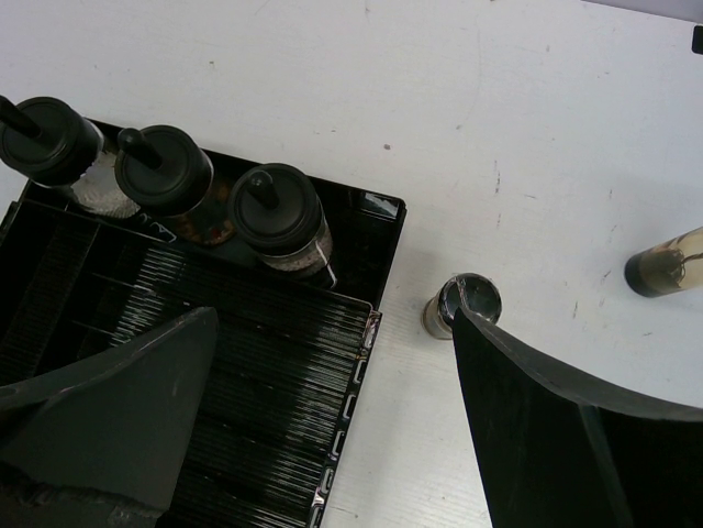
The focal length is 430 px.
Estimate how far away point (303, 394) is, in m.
0.367
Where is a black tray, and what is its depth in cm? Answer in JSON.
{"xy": [91, 283], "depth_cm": 37.2}
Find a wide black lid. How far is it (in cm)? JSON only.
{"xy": [275, 202], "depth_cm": 28.0}
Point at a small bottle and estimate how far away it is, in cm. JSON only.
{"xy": [52, 145], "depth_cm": 30.6}
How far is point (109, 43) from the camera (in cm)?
45.8
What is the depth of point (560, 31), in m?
0.443
